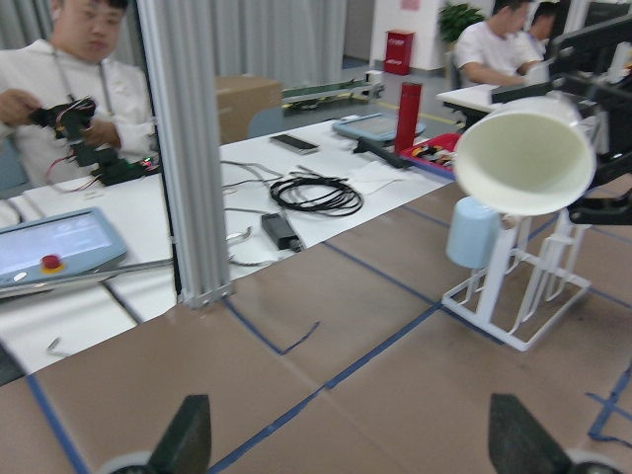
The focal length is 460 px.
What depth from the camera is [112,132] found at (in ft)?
4.457

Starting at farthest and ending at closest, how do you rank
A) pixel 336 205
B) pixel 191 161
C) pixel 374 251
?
pixel 336 205 → pixel 374 251 → pixel 191 161

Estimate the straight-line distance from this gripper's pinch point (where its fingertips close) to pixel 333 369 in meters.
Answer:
0.418

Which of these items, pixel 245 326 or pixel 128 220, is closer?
pixel 245 326

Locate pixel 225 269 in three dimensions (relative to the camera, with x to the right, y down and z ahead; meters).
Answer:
(-0.129, 0.042, 0.638)

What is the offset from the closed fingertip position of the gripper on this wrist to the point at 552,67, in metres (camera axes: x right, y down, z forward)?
(0.163, -0.186, 0.182)

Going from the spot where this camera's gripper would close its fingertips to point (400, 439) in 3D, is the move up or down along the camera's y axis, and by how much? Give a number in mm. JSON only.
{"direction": "down", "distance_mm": 156}

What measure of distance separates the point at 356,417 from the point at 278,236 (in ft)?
1.552

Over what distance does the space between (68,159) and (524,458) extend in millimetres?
1316

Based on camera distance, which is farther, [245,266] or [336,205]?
[336,205]

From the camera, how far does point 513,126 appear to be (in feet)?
1.227

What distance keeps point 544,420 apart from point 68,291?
730mm

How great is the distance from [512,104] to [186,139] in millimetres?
334

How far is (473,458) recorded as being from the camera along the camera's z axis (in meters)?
0.474

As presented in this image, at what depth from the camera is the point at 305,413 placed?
50.9 centimetres

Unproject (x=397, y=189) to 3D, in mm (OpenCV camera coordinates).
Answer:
(211, -133, 1222)

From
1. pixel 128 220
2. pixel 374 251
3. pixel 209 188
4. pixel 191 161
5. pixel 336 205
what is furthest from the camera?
pixel 336 205

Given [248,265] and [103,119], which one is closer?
[248,265]

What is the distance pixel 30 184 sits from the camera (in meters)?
1.282

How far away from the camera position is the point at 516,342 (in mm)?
619

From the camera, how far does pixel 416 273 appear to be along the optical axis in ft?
2.484

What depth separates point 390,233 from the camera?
0.861 metres

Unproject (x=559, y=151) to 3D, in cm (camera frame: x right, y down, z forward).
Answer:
(19.1, -6.9, 36.4)

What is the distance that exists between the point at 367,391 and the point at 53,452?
1.093 feet

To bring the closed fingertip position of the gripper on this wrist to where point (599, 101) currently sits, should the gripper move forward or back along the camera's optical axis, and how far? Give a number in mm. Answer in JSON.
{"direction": "forward", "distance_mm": 173}

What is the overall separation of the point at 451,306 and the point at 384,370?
17.1 centimetres

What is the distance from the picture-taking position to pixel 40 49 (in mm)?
1329
